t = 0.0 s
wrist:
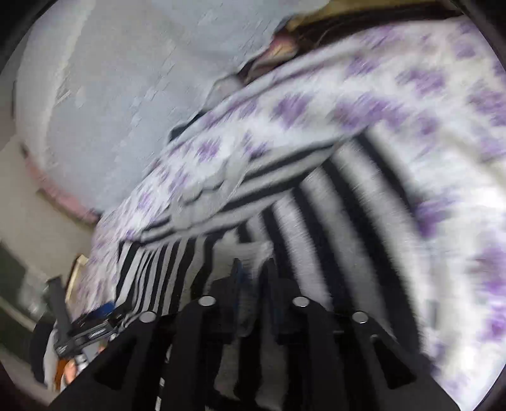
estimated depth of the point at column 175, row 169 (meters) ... 0.362
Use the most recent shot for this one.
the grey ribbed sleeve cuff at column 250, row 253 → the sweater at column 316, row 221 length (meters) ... 0.047
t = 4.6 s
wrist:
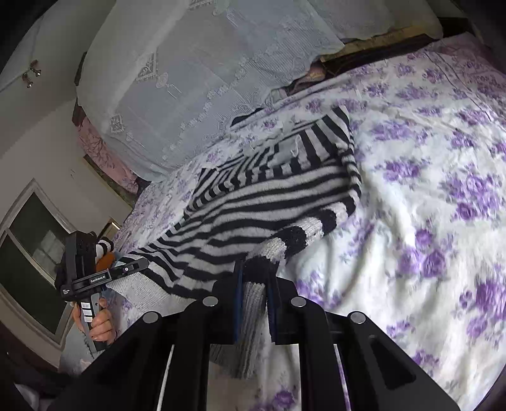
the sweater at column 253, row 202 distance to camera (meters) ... 0.278
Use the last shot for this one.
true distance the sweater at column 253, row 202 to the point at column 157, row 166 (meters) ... 1.081
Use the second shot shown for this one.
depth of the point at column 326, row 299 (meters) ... 0.129
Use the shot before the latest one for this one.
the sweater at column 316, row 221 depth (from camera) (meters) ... 0.112
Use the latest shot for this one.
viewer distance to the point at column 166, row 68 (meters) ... 0.631
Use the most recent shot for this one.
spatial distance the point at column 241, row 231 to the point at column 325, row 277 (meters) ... 0.132
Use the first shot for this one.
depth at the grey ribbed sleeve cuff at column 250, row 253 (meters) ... 0.127
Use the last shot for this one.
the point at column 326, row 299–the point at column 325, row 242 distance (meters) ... 0.052
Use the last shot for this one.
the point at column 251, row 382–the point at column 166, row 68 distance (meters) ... 1.030
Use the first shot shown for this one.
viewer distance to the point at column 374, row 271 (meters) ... 0.073
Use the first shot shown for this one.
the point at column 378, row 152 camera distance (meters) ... 0.094
